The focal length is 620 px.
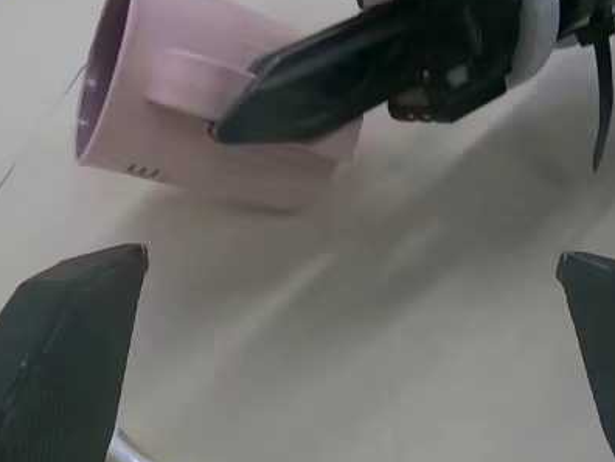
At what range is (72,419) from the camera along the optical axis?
2.82 inches

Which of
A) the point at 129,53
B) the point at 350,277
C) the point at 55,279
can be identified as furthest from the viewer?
the point at 350,277

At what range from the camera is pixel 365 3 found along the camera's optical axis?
0.226 meters

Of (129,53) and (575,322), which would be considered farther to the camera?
(129,53)

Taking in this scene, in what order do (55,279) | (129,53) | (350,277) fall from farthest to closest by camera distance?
(350,277) → (129,53) → (55,279)

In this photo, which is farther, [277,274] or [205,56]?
[277,274]

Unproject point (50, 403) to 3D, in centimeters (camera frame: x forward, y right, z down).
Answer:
(6.6, -2.8, 1.9)

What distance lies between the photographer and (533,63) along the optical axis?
0.697ft

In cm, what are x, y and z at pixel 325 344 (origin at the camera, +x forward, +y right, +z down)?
(26.0, 0.8, 4.8)

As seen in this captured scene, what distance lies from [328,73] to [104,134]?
80 millimetres

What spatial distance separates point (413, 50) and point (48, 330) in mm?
172

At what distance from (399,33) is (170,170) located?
100mm

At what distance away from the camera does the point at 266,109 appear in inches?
7.70

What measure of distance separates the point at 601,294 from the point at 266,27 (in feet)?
0.567

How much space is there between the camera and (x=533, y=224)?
27.1cm

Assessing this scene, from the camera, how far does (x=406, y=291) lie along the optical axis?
26.6cm

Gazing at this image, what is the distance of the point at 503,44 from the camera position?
0.206 meters

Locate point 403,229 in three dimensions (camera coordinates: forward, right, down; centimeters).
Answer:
(28.5, 4.4, -0.1)

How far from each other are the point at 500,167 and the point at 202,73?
0.157 meters

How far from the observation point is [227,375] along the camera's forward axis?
0.260 m

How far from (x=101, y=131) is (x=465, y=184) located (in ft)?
0.548

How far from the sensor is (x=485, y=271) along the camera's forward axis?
26.3cm

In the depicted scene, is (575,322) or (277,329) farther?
(277,329)
